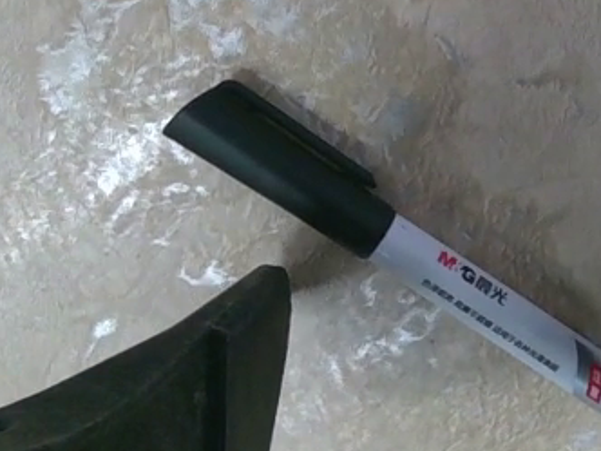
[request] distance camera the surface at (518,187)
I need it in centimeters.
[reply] 14.2 cm.
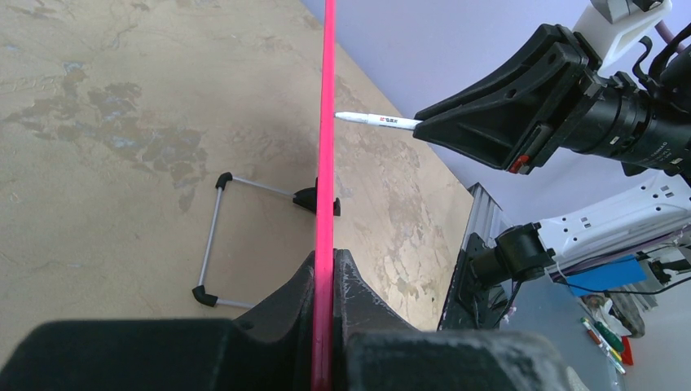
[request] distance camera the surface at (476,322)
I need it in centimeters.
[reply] 58.4 cm.
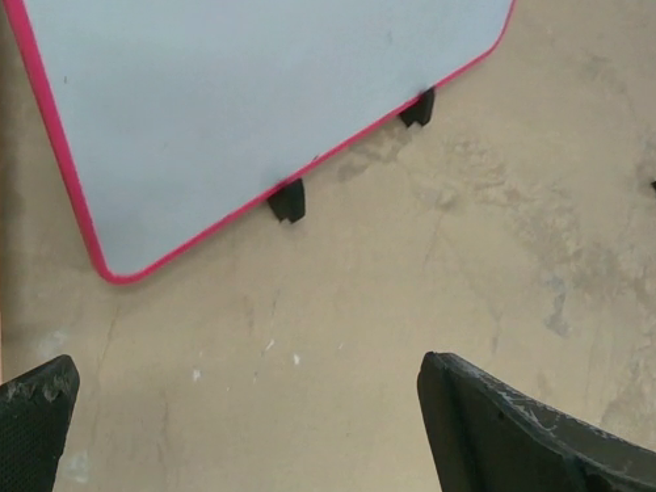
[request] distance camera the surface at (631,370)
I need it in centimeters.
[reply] 56.3 cm.
